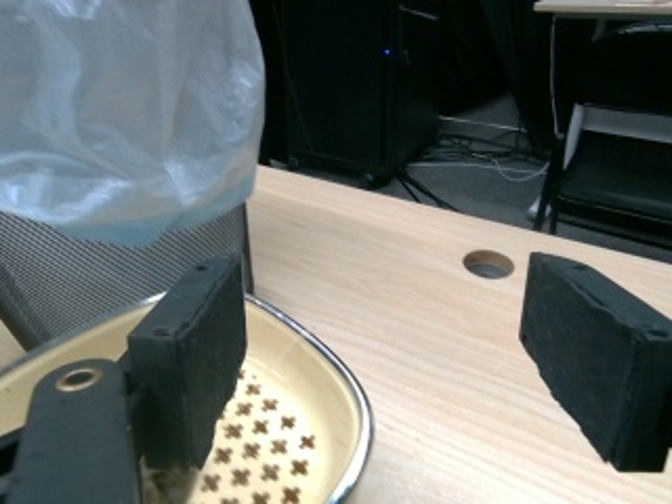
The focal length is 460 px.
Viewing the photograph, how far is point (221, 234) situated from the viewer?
341 mm

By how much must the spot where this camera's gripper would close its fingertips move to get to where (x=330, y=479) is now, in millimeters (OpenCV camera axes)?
(-13, 74, 49)

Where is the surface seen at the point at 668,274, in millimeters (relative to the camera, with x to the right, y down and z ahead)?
(317, 21, 426)

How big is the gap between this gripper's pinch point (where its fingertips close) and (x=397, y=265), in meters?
0.350

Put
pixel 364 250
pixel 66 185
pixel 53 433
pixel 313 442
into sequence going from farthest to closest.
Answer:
pixel 364 250 → pixel 66 185 → pixel 313 442 → pixel 53 433

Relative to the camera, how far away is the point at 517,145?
2.243m

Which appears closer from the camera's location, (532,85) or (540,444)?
(540,444)

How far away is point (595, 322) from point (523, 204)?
6.054 feet

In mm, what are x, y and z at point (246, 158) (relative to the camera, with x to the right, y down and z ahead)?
(-57, -60, 294)

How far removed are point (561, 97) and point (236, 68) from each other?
1.963m

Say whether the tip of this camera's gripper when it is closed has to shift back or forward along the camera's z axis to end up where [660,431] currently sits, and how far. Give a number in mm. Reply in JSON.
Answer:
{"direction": "back", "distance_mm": 45}

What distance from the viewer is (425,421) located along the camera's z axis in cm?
30.8

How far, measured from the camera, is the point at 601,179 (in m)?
1.035

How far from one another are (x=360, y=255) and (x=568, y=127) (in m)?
0.772

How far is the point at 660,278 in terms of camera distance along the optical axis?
0.423m

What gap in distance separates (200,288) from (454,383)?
0.949ft

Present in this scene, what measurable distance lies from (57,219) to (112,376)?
17.7 cm

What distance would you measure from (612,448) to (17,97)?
0.233 m

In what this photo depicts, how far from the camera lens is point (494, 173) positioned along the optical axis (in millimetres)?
2023

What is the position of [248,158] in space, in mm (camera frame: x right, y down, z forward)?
(-56, -61, 297)

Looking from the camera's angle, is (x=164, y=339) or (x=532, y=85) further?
(x=532, y=85)

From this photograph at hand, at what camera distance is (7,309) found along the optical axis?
11.64 inches

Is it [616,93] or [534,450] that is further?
[616,93]

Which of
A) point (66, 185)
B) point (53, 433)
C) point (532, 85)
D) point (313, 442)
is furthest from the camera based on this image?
point (532, 85)

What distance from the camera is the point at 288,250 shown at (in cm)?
48.9

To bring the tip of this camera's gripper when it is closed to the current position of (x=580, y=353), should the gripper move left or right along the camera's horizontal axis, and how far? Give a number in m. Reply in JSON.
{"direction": "right", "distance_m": 0.032}

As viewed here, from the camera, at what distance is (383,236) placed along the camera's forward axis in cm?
50.5
